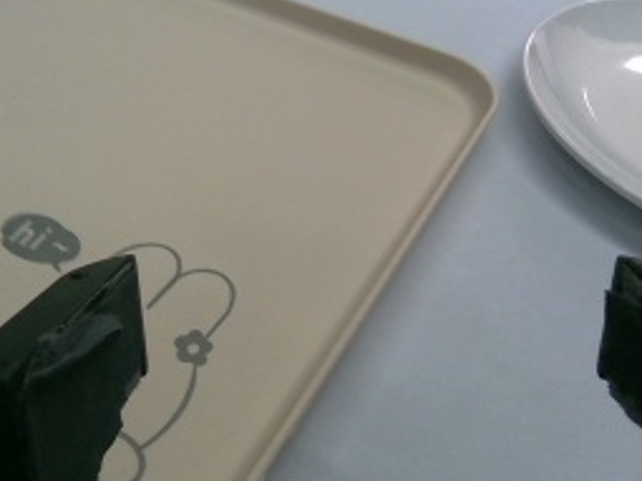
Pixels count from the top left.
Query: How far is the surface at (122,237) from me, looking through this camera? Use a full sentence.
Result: Measured from the camera, the surface at (122,237) is 19.9 cm away.
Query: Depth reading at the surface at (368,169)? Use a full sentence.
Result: The range from the camera to the surface at (368,169) is 23.2 cm.
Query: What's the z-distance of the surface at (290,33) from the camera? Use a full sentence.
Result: The distance from the camera to the surface at (290,33) is 29.6 cm.
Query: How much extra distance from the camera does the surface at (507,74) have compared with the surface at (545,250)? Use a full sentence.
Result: The surface at (507,74) is more remote from the camera than the surface at (545,250) by 7.6 cm.
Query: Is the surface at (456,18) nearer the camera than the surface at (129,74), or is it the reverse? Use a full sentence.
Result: Comparing how far the surface at (456,18) and the surface at (129,74) are from the camera, the nearer is the surface at (129,74).
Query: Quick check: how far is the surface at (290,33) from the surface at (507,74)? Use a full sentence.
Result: The 3D distance between the surface at (290,33) and the surface at (507,74) comes to 11.6 cm.
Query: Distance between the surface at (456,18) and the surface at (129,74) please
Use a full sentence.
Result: A straight line from the surface at (456,18) to the surface at (129,74) would be 18.7 cm long.
